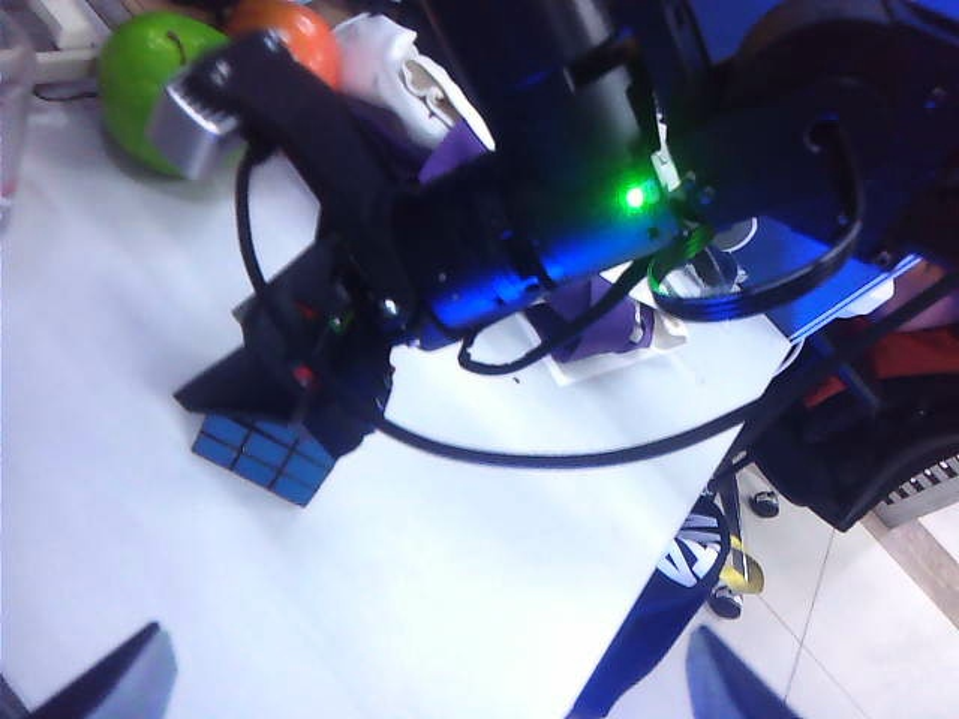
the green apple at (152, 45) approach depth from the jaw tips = 0.30 m
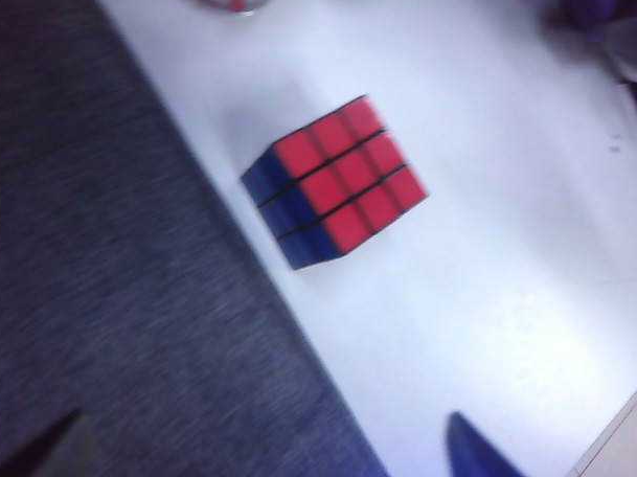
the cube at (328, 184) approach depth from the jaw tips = 0.12 m
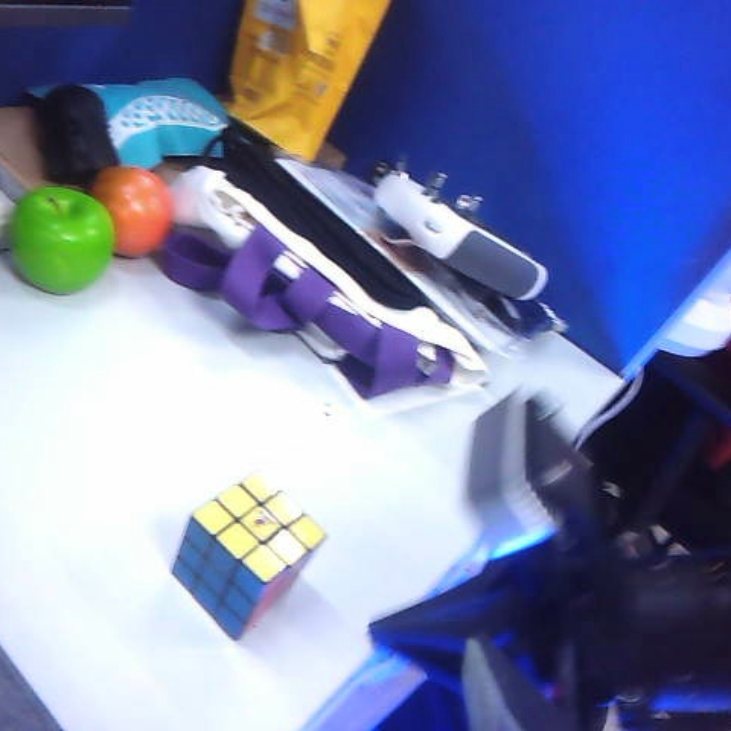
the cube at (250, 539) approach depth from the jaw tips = 0.21 m
